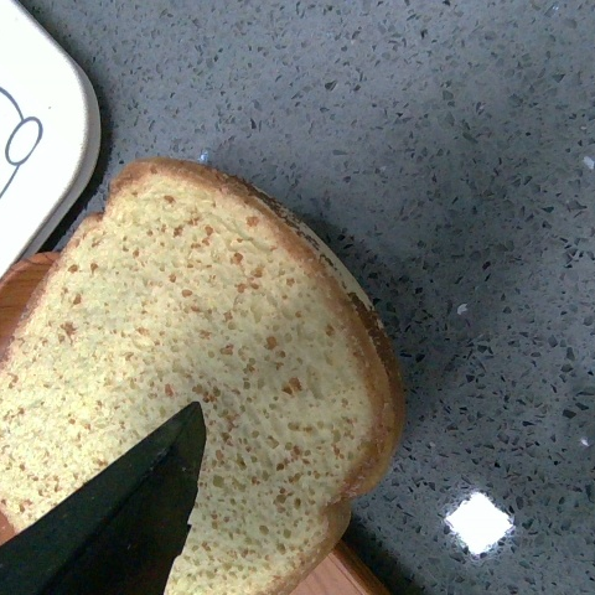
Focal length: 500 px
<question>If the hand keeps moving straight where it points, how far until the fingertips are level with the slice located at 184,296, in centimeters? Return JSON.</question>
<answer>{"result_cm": 2.9}</answer>
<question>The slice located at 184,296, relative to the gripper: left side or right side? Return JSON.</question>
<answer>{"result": "left"}</answer>
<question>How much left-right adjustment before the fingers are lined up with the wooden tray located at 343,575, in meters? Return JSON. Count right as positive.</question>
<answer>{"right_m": -0.011}</answer>
